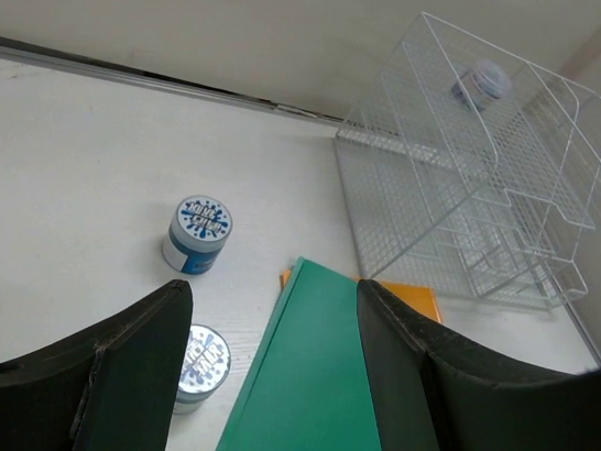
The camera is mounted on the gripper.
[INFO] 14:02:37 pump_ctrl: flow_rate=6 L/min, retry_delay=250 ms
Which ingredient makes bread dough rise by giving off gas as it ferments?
Yeast
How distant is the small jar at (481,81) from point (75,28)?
Estimated: 54.5 cm.
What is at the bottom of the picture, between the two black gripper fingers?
It is a flat green object that looks like a folder or board.
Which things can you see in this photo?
There are three small round containers, a white wire rack, a flat green item, something orange beneath it, and two black gripper fingers on or above a white surface.
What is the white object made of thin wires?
A wire rack
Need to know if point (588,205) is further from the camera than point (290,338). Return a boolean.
true
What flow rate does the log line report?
6 L/min
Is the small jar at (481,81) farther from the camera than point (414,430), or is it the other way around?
The farther one is the small jar at (481,81).
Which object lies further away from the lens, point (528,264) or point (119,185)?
Looks like point (528,264).
